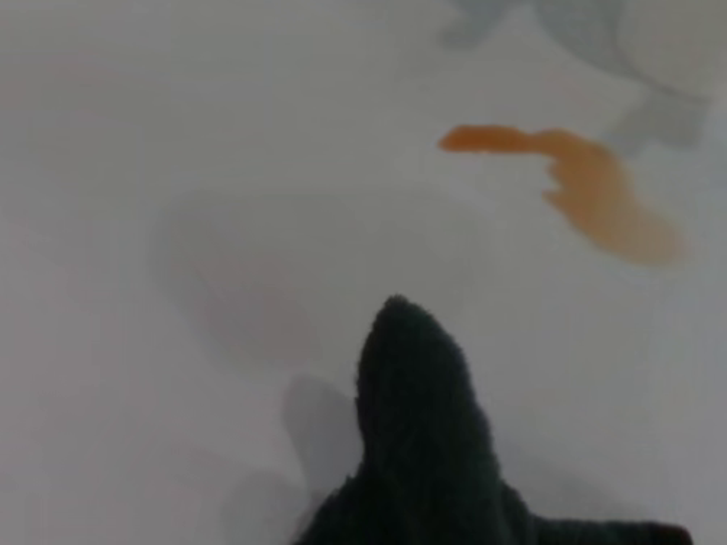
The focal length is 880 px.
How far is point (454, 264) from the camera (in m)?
0.27
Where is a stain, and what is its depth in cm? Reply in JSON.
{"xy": [590, 179], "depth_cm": 30.3}
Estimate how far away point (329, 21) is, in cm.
34.4
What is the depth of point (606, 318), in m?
0.26
